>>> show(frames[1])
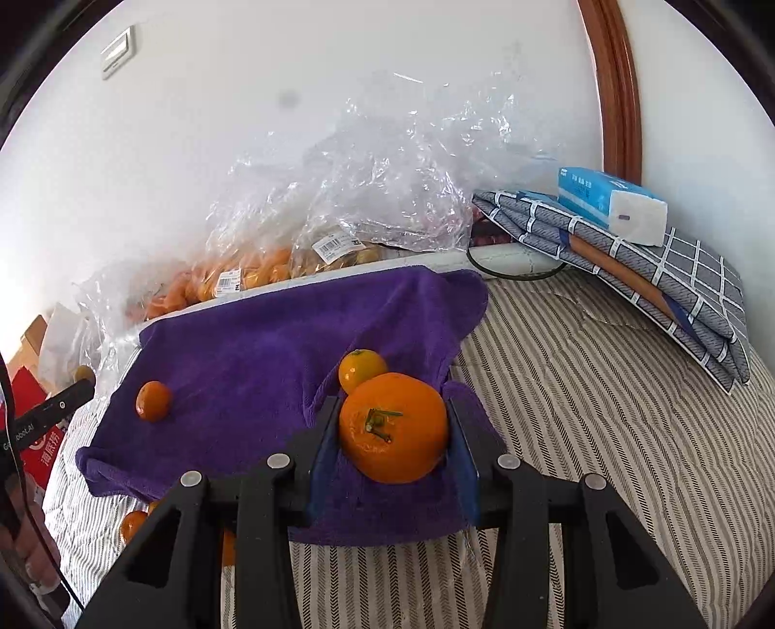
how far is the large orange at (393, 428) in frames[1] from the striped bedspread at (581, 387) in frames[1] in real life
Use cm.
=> ~15 centimetres.
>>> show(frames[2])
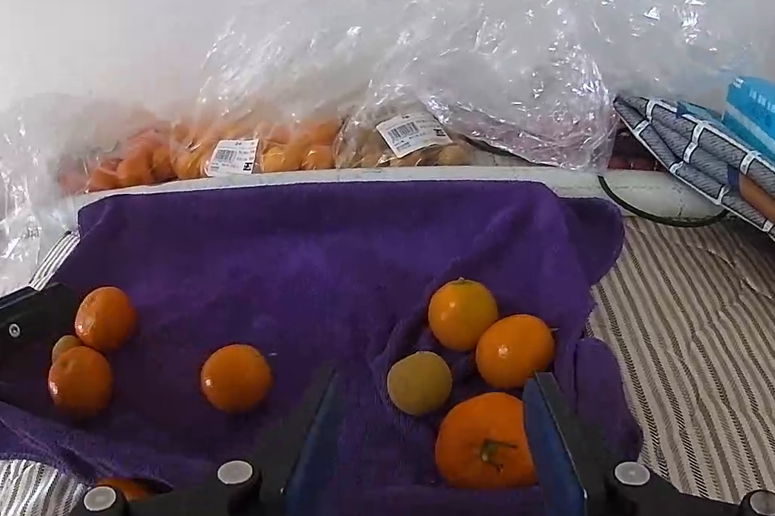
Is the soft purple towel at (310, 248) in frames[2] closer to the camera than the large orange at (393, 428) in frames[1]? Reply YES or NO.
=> NO.
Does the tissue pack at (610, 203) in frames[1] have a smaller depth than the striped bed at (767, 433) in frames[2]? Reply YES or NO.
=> NO.
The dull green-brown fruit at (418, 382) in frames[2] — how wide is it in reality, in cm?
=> ~3 centimetres.
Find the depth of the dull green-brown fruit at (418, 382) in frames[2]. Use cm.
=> ~19 centimetres.
